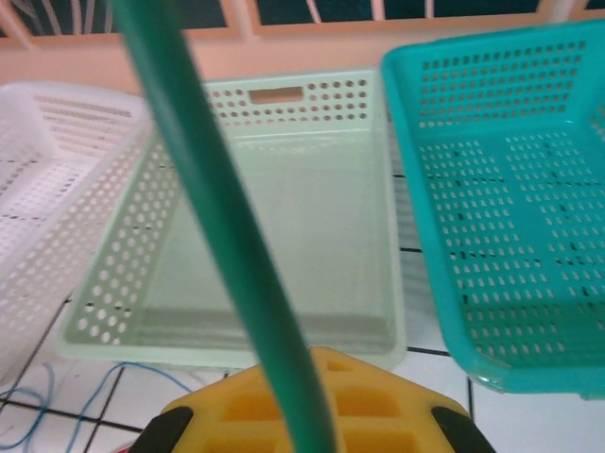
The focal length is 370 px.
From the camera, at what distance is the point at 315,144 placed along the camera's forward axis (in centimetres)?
47.4

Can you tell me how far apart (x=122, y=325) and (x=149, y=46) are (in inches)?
14.10

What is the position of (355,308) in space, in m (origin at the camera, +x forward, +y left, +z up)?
(0.339, -0.049, -0.071)

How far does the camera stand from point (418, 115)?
43.8 centimetres

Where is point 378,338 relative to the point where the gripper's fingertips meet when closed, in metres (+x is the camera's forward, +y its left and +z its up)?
(0.226, -0.063, -0.058)

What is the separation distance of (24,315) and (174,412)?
36.0cm

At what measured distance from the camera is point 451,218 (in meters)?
0.38

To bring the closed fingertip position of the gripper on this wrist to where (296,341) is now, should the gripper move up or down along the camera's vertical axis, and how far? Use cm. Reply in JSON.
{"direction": "up", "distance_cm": 2.1}

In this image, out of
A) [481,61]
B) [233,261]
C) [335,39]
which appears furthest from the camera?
[335,39]

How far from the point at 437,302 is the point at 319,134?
31.3 cm

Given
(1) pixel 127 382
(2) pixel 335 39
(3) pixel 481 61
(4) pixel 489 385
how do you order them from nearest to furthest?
(4) pixel 489 385 < (1) pixel 127 382 < (3) pixel 481 61 < (2) pixel 335 39

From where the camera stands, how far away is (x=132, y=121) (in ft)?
1.41

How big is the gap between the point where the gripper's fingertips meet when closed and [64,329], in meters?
0.26

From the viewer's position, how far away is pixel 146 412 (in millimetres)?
313

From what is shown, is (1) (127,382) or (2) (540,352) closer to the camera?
(2) (540,352)

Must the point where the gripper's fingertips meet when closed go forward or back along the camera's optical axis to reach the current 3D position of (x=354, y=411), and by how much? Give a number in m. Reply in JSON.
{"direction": "back", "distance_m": 0.022}

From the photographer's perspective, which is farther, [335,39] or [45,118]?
[45,118]

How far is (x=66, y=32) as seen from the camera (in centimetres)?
51.8

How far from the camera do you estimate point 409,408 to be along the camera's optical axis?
6.2 cm

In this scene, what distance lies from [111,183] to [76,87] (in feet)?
0.56

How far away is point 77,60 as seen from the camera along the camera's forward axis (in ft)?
1.81

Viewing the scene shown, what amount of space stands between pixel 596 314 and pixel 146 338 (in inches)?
15.58

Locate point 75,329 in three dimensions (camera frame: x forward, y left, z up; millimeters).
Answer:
(284, 175, -77)

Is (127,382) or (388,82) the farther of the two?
(388,82)

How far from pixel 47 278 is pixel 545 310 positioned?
44.6 centimetres

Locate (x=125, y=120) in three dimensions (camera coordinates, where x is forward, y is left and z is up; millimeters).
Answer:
(435, 207, 129)

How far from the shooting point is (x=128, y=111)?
1.386 ft
